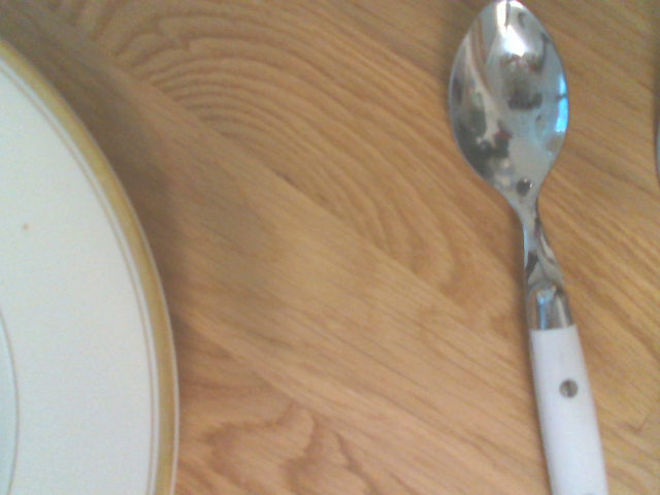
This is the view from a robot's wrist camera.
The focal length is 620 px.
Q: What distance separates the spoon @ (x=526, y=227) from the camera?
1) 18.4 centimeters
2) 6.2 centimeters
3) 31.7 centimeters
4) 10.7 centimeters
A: 1)
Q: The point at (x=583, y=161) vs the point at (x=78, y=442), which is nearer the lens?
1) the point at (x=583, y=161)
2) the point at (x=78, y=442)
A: 2)
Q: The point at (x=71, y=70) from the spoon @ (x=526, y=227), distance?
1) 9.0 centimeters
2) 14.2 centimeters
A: 2)
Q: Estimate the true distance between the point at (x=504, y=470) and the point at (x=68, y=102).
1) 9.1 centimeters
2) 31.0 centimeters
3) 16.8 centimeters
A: 3)
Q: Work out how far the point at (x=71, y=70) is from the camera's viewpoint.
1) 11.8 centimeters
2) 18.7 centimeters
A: 2)
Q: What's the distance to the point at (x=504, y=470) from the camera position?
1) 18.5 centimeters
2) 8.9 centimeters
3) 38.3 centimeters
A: 1)
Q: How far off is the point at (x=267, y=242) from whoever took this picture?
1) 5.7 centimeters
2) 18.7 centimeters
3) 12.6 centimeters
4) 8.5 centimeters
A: 2)
